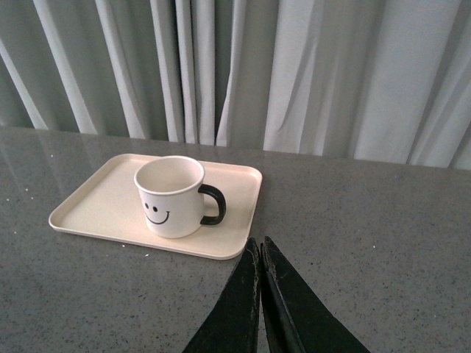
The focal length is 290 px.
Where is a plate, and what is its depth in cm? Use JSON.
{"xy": [104, 209], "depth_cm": 47.4}
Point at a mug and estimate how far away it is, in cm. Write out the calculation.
Pixel: (169, 182)
Edges: (165, 156), (193, 231)
Size in the image = sqrt((193 - 165)^2 + (231 - 156)^2) = 80 px
Actual size: about 11.7 cm
Depth = focal length * actual size / size in the image = 290 * 11.7 / 80 = 42.4 cm
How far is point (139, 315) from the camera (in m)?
0.324
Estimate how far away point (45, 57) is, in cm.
66.1
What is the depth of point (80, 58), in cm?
62.5
